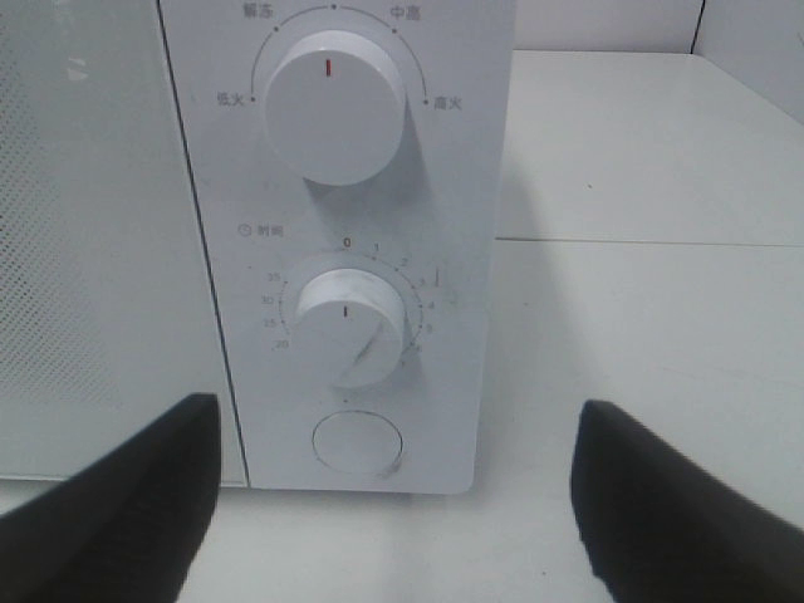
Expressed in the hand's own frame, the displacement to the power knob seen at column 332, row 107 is 0.7 inches left, 2.2 inches up and 2.5 inches forward.
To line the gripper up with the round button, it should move 0.6 inches left and 3.0 inches down.
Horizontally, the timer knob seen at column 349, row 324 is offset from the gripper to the left.
